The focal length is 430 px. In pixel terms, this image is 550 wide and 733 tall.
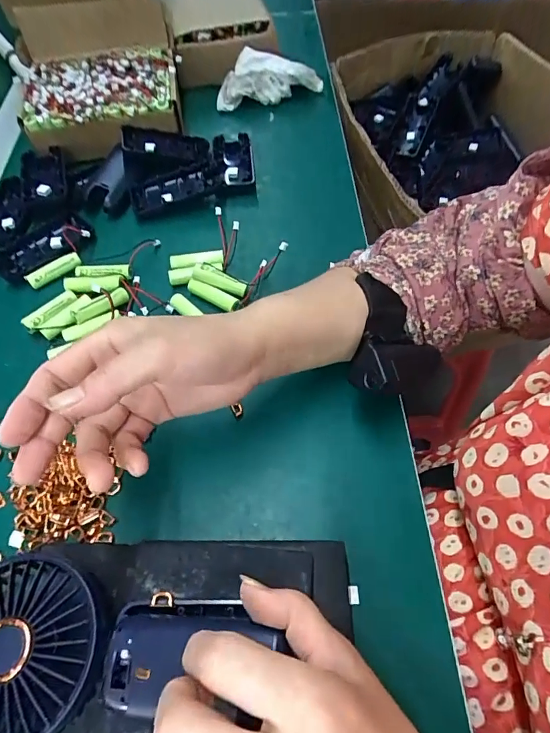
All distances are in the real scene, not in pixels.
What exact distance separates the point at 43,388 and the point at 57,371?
0.011 meters

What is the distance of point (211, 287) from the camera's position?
38.4cm

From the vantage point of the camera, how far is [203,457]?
32.0 cm

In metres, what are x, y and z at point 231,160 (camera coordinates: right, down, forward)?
(-0.049, -0.237, 0.491)

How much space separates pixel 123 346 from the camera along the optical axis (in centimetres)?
24.0

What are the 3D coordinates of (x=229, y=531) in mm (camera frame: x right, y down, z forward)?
(-31, 113, 292)

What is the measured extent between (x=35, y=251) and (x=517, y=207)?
1.424 feet

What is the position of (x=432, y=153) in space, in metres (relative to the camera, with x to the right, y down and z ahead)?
(0.225, -0.305, 0.613)

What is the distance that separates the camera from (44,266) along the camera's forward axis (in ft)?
1.328

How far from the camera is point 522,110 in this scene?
0.639 meters

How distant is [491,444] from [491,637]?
12.4 centimetres

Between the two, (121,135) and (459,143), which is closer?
(121,135)

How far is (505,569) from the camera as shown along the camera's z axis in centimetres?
23.9

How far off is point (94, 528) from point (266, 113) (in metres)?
0.501

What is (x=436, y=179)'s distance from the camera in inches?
24.26

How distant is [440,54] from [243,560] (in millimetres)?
794

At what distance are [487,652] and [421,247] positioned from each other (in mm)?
271

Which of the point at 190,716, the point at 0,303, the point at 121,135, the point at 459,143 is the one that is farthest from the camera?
the point at 459,143

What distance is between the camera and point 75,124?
1.542 ft

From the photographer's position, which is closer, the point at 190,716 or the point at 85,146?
the point at 190,716

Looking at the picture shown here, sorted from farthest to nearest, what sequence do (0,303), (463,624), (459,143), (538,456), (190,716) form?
(459,143), (0,303), (463,624), (538,456), (190,716)

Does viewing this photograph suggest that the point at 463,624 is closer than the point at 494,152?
Yes

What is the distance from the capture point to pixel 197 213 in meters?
0.456
